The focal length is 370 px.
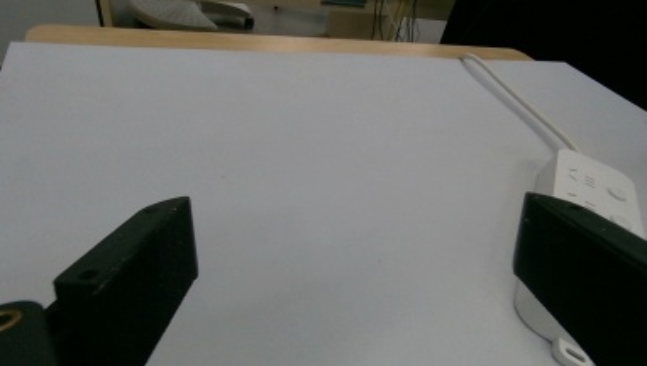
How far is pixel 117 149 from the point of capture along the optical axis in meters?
0.264

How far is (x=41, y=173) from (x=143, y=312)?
0.221 metres

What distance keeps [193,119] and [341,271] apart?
183mm

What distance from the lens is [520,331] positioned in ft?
0.729

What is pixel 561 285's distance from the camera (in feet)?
0.274

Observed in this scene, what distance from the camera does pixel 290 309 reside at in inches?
7.92

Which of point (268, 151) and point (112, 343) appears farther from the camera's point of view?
point (268, 151)

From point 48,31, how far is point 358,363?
1.529ft

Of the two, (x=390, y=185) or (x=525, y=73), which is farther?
(x=525, y=73)

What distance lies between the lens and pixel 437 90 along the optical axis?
45.9 cm

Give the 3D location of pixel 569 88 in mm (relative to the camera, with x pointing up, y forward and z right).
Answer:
(145, 574, 381)

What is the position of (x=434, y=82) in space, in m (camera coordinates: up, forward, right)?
(0.130, 0.478, 0.143)

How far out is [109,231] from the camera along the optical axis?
21.3 centimetres

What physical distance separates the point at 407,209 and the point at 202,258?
0.506 feet

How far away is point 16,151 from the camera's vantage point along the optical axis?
24.4 cm

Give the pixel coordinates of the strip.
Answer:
(590,194)

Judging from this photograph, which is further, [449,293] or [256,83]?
[256,83]

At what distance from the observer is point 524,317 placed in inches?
8.90
